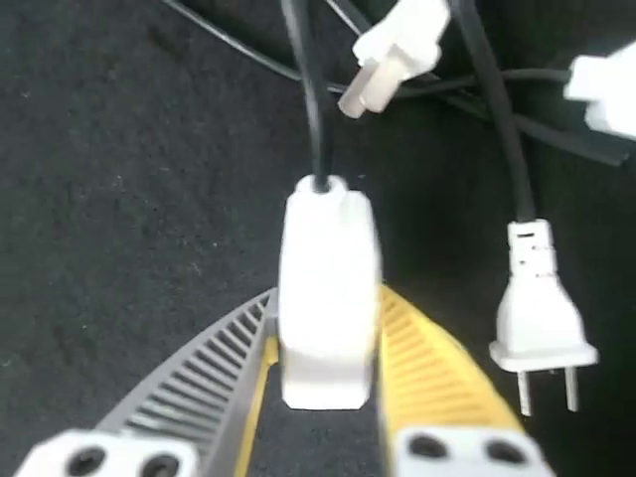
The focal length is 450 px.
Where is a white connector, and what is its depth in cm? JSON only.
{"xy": [327, 287], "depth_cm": 9.9}
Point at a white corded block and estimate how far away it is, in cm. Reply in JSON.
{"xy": [329, 247], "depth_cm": 9.9}
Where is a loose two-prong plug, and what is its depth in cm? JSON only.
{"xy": [542, 332], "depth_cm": 11.7}
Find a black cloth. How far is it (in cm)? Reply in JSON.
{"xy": [119, 178], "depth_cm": 14.3}
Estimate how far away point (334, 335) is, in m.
0.101
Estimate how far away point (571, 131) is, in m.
0.121
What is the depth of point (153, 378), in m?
0.091
